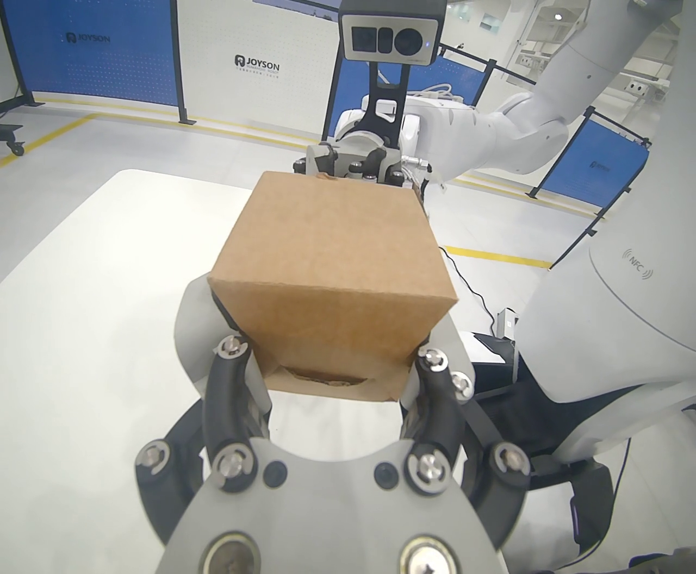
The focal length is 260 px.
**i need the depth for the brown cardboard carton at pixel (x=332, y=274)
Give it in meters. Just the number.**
0.082

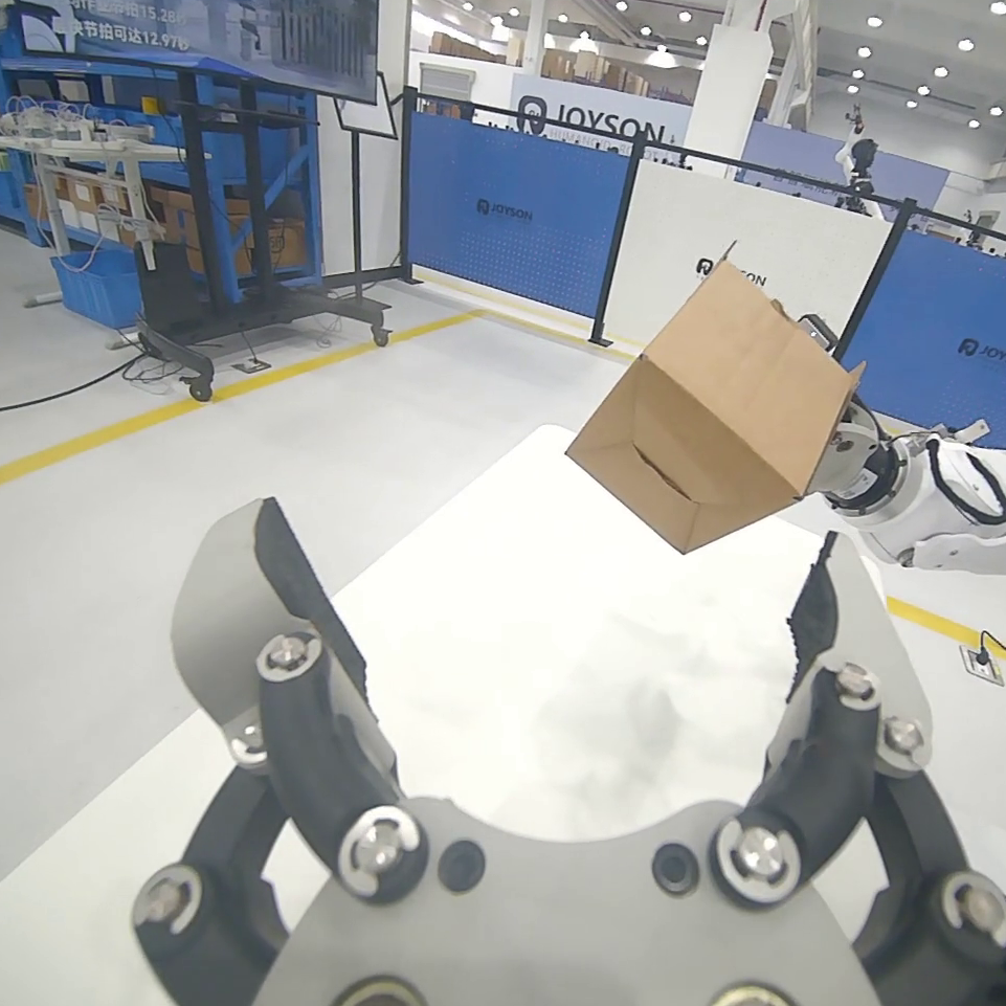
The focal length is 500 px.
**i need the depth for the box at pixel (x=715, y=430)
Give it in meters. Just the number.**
0.182

